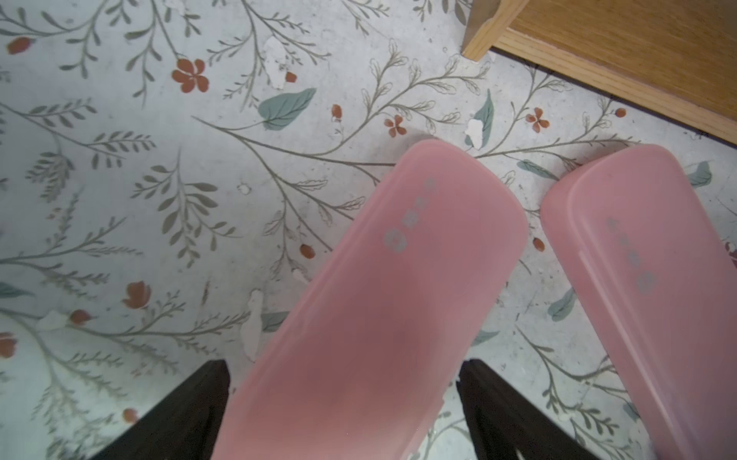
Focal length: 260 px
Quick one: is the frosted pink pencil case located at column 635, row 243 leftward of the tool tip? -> No
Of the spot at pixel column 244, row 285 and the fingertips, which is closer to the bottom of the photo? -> The fingertips
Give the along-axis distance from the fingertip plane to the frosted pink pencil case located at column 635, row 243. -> 2.4 in
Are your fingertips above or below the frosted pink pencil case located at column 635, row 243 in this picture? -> Below
